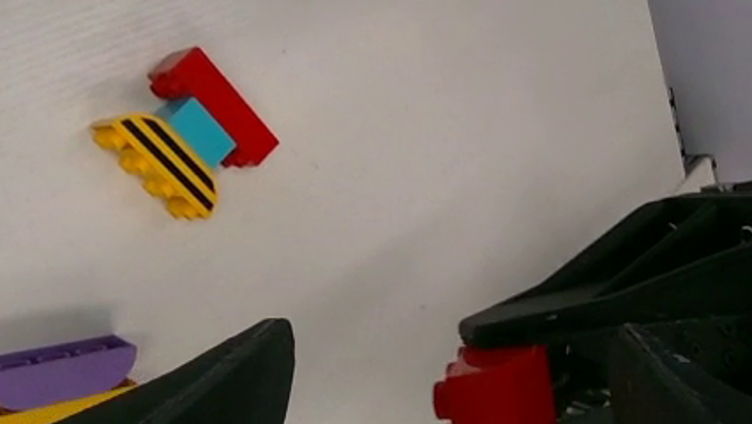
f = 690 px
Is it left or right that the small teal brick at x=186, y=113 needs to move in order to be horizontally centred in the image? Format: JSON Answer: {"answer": "right"}
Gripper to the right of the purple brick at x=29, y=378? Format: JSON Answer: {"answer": true}
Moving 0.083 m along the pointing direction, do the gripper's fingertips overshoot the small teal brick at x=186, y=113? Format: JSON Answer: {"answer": false}
